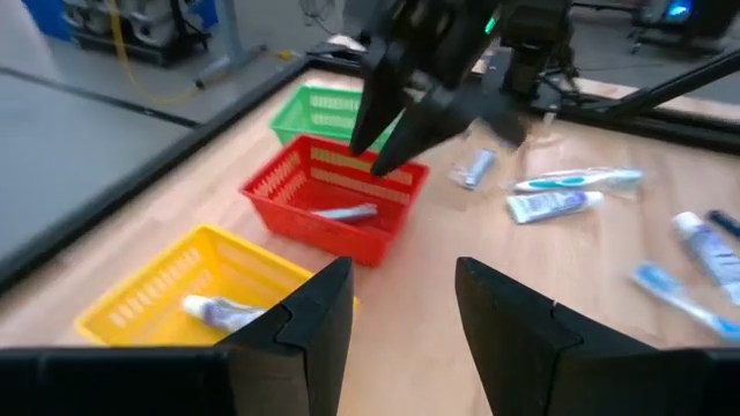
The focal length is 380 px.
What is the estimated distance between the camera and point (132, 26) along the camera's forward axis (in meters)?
2.574

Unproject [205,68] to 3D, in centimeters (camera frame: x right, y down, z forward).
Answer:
(-120.1, -102.2, 266.3)

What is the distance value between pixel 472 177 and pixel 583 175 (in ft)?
0.444

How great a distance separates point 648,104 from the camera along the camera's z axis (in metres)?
0.521

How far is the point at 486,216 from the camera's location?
0.410 m

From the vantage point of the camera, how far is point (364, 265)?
35.2 centimetres

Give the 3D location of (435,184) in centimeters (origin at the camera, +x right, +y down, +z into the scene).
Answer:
(7.4, -3.2, 44.9)

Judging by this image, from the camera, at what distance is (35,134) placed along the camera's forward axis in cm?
201.8

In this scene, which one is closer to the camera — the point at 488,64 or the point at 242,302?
the point at 242,302

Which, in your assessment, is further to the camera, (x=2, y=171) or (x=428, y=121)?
(x=2, y=171)

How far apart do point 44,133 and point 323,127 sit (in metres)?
2.323

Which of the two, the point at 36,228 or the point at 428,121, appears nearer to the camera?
the point at 428,121

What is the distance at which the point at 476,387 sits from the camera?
0.898 feet

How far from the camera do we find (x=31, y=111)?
2.193 meters

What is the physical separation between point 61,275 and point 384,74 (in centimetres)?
33.5

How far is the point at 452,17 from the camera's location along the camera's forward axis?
0.247m

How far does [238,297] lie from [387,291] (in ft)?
0.422
